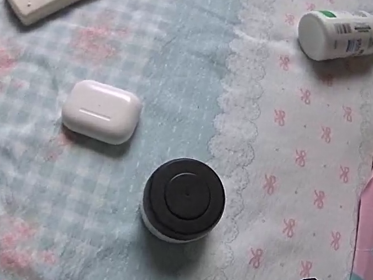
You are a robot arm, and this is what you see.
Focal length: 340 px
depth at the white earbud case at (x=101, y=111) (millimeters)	251
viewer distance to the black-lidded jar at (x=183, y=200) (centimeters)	21.4
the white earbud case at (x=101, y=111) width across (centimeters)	5.9
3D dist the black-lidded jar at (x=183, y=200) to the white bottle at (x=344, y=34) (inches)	8.8
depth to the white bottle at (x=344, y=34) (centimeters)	26.1
